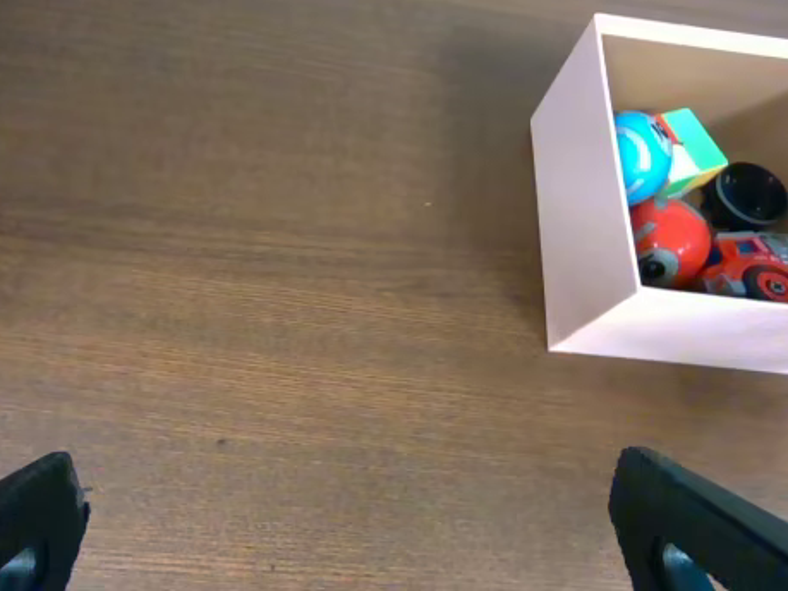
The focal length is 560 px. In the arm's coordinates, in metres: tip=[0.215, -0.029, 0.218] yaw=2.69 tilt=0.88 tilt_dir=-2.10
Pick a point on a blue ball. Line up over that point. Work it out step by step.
Blue ball: pixel (639, 133)
Spot straight below the gripper: (307, 514)
Offset right in the image: about 0.185 m
Offset up in the image: about 0.210 m
Image right, in the arm's axes = (cos(yaw), sin(yaw)) = (cos(2.69), sin(2.69)) = (-0.900, 0.436)
Image up, in the arm's axes = (-sin(yaw), cos(yaw)) = (-0.436, -0.900)
Move = offset right * image right + offset up * image up = 0.185 * (-0.900, 0.436) + 0.210 * (-0.436, -0.900) = (-0.258, -0.108) m
Target = tip + move = (0.215, -0.029) + (-0.258, -0.108) = (-0.043, -0.137) m
Length of the move = sqrt((-0.258)^2 + (-0.108)^2) = 0.280 m
Lined up to begin with (within 0.02 m)? 0.280 >= 0.02, so no
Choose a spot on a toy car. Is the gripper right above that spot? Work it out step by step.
Toy car: pixel (766, 265)
Spot straight below the gripper: (307, 514)
Offset right in the image: about 0.268 m
Offset up in the image: about 0.140 m
Image right, in the arm's axes = (cos(yaw), sin(yaw)) = (cos(2.69), sin(2.69)) = (-0.900, 0.436)
Image up, in the arm's axes = (-sin(yaw), cos(yaw)) = (-0.436, -0.900)
Move = offset right * image right + offset up * image up = 0.268 * (-0.900, 0.436) + 0.140 * (-0.436, -0.900) = (-0.302, -0.009) m
Target = tip + move = (0.215, -0.029) + (-0.302, -0.009) = (-0.087, -0.038) m
Length of the move = sqrt((-0.302)^2 + (-0.009)^2) = 0.302 m
Lined up (within 0.02 m)? 0.302 >= 0.02, so no
